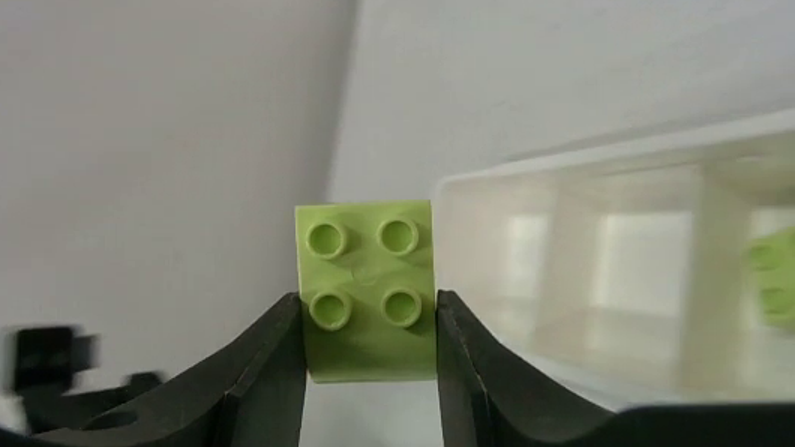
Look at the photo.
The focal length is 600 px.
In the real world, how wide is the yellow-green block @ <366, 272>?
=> 3.1 centimeters
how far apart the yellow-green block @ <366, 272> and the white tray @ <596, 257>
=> 20.8 centimeters
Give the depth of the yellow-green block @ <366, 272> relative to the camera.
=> 13.6 centimeters
